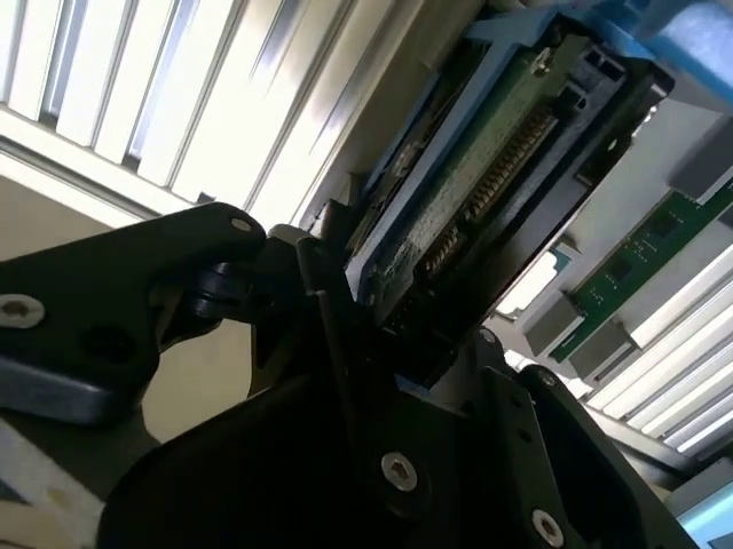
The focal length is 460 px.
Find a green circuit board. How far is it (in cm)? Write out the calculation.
Position in the image: (678, 217)
Edges: (621, 246), (650, 277)
Span in the image = √((650 − 621)² + (277 − 246)²) = 42 px
Real span ≈ 2.1 cm
Depth = focal length × real span / span in the image = 460 × 2.1 / 42 = 23.0 cm
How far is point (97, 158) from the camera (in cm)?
23.6
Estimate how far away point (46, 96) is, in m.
0.22
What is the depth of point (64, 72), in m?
0.21
